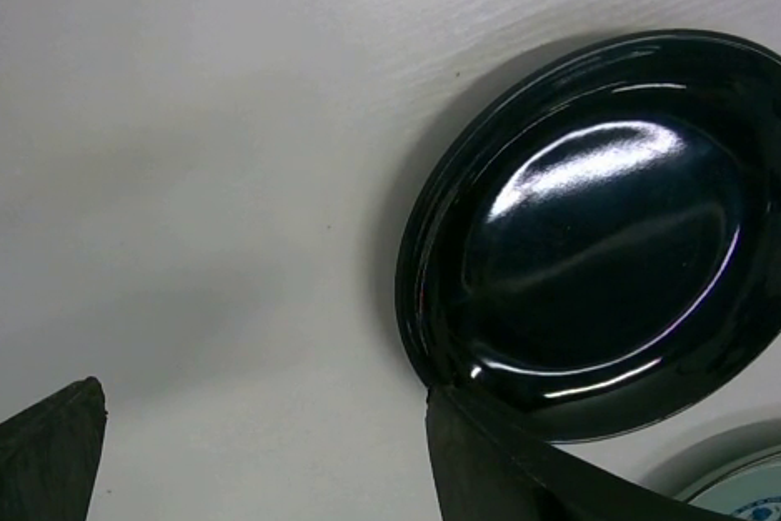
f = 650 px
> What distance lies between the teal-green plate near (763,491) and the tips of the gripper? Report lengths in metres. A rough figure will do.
About 0.28 m.
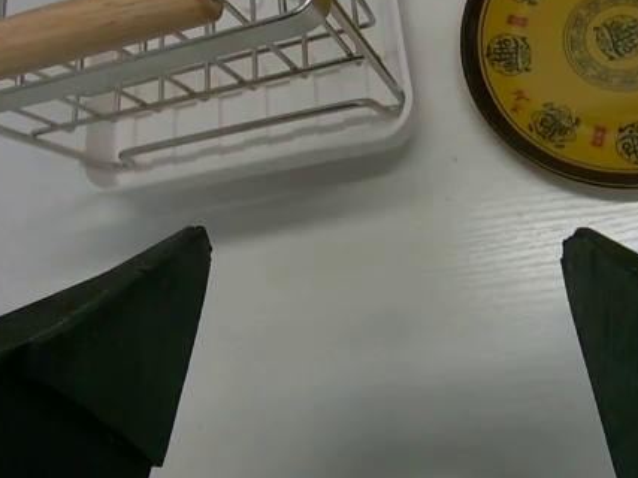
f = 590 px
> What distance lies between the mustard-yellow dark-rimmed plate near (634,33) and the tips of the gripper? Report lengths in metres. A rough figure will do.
About 0.19 m.
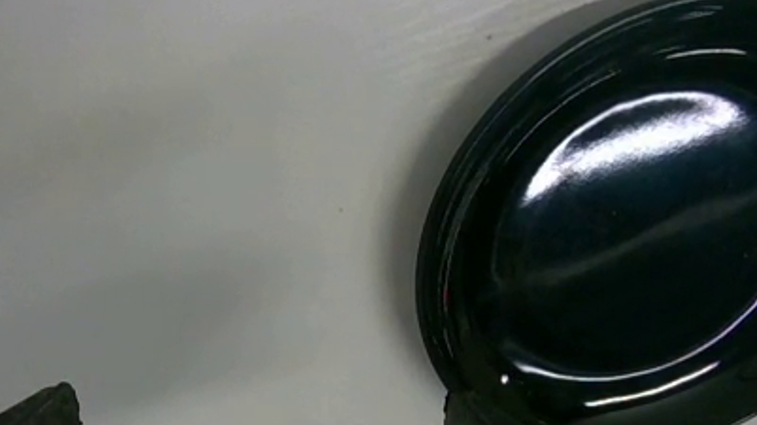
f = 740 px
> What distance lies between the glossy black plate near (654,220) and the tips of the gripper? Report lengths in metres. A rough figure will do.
About 0.14 m.
